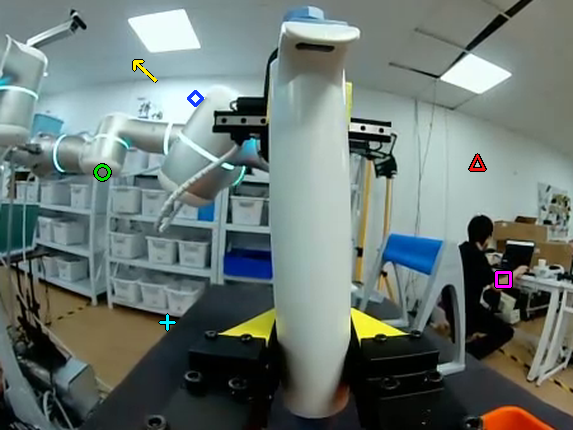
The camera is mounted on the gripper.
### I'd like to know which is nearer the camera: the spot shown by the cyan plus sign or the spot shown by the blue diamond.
the spot shown by the cyan plus sign

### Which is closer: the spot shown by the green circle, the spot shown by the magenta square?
the spot shown by the green circle

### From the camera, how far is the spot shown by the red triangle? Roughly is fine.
around 2.8 metres

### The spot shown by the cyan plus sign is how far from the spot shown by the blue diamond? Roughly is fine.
around 2.4 metres

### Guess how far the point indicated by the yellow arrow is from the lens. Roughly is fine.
around 2.3 metres

